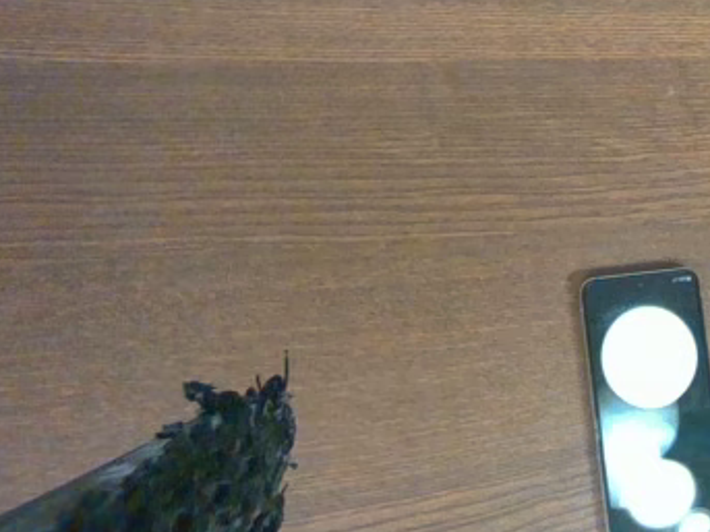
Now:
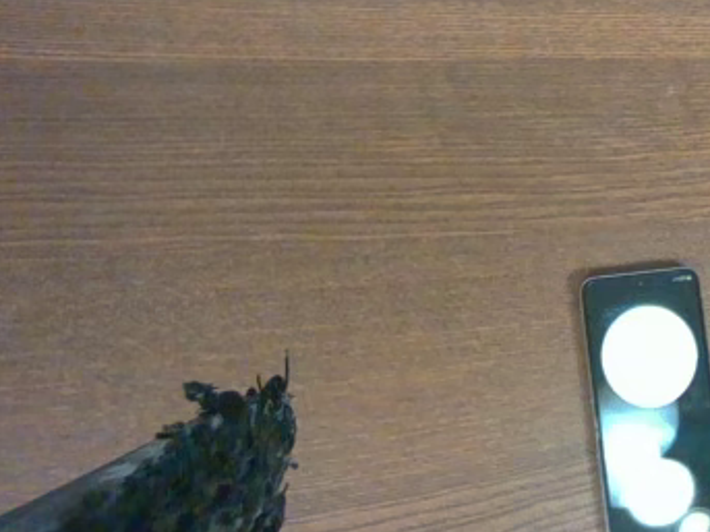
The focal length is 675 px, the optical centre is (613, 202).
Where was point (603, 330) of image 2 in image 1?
[603, 331]
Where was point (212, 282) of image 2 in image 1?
[211, 283]
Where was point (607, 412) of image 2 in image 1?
[607, 413]
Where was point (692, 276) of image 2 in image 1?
[692, 277]
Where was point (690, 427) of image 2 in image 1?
[690, 428]
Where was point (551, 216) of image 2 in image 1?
[551, 217]
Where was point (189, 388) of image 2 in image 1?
[188, 388]
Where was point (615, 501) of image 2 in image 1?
[615, 502]
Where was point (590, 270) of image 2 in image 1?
[591, 270]
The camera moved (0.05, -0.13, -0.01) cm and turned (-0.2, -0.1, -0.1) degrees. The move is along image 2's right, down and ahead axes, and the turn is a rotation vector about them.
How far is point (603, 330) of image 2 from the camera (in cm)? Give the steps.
In image 1: (603, 331)
Lens distortion: small
Without the rotation = (603, 331) rotated by (0.2, 0.1, 0.1) degrees = (604, 329)
Parallax in x = 604 - 603 = 1 px, too small to triangulate
Depth: about 38.2 cm
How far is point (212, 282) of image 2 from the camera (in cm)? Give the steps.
In image 1: (211, 283)
Lens distortion: small
Without the rotation = (211, 283) rotated by (0.2, 0.1, 0.1) degrees = (213, 280)
Parallax in y = 280 - 282 = -2 px, too small to triangulate
Depth: about 34.7 cm
